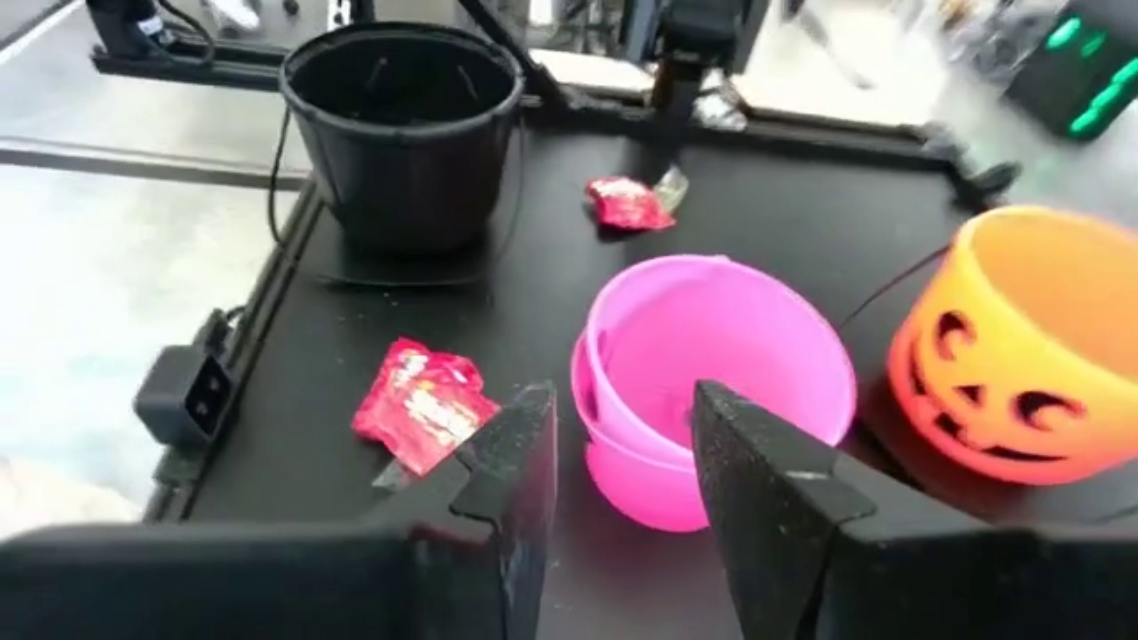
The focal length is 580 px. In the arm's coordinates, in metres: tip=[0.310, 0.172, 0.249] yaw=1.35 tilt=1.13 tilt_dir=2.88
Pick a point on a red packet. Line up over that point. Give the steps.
Red packet: pixel (424, 409)
Where the gripper would land: below the picture
Error right in the picture ≈ -0.080 m
Error up in the picture ≈ 0.144 m
Picture right, in the arm's axes = (cos(yaw), sin(yaw)) = (cos(1.35), sin(1.35)) = (0.219, 0.976)
Picture up, in the arm's axes = (-sin(yaw), cos(yaw)) = (-0.976, 0.219)
Move = error right · picture right + error up · picture up = -0.080 · (0.219, 0.976) + 0.144 · (-0.976, 0.219) = (-0.158, -0.047) m
Goal = tip + move = (0.310, 0.172) + (-0.158, -0.047) = (0.152, 0.125) m
Length of the move = √((-0.158)² + (-0.047)²) = 0.165 m
Lined up before moving (within 0.02 m)? 0.165 ≥ 0.02, so no
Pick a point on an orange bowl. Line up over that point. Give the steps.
Orange bowl: pixel (1014, 352)
Where the gripper would land: below the picture
Error right in the picture ≈ 0.270 m
Error up in the picture ≈ 0.160 m
Picture right, in the arm's axes = (cos(yaw), sin(yaw)) = (cos(1.35), sin(1.35)) = (0.219, 0.976)
Picture up, in the arm's axes = (-sin(yaw), cos(yaw)) = (-0.976, 0.219)
Move = error right · picture right + error up · picture up = 0.270 · (0.219, 0.976) + 0.160 · (-0.976, 0.219) = (-0.097, 0.299) m
Goal = tip + move = (0.310, 0.172) + (-0.097, 0.299) = (0.213, 0.471) m
Length of the move = √((-0.097)² + 0.299²) = 0.314 m
Lined up before moving (within 0.02 m)? 0.314 ≥ 0.02, so no
